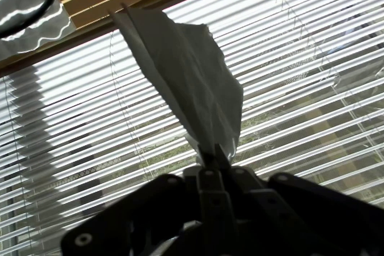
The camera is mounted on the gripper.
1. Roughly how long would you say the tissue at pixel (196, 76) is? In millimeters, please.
99
